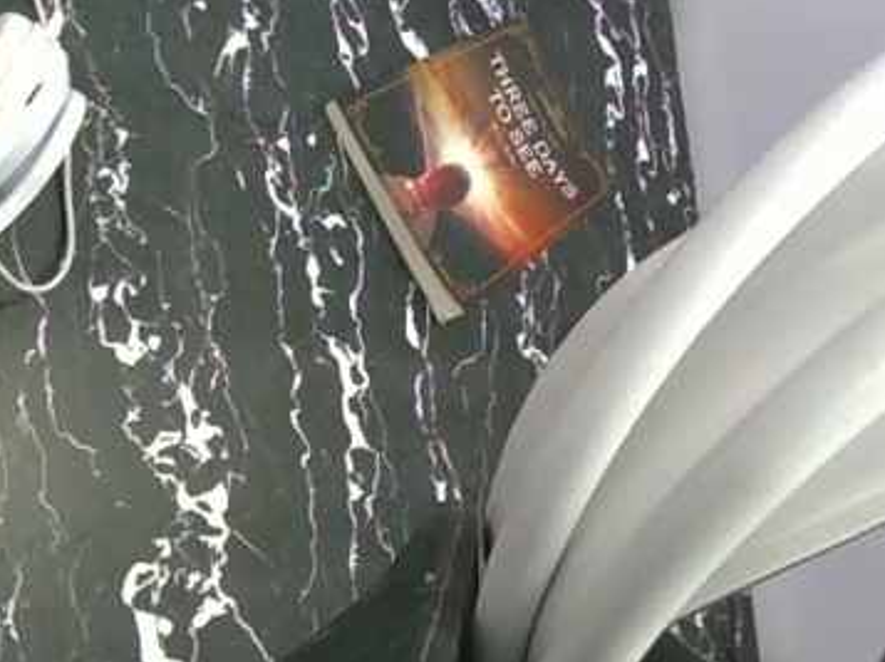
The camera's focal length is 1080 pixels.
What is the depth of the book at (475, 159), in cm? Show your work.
Actual span ≈ 14.7 cm
Edge pixels: (420, 59), (532, 261)
Span in the image = √((532 - 420)² + (261 - 59)²) = 231 px
Distance from the camera = focal length · actual span / span in the image = 1080 · 14.7 / 231 = 68.7 cm
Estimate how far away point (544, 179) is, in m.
0.74
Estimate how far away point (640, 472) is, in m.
0.09
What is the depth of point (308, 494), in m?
0.57
